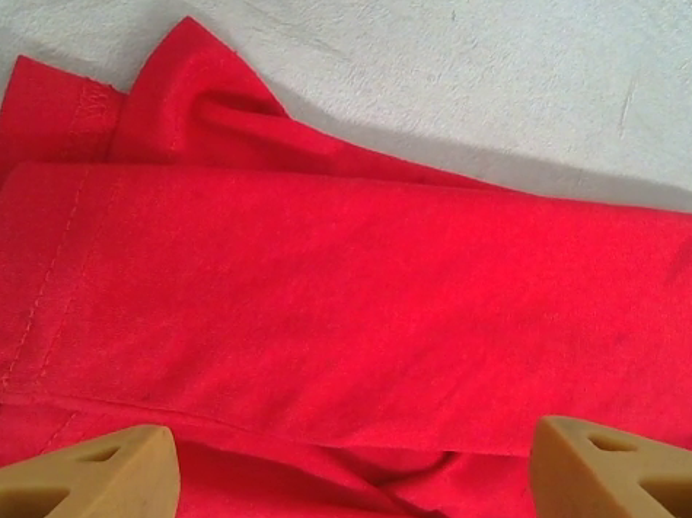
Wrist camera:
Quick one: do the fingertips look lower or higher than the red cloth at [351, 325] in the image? lower
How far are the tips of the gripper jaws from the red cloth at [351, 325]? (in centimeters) 7.9
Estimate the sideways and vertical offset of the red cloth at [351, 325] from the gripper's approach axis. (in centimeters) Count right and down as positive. (0.1, 2.7)
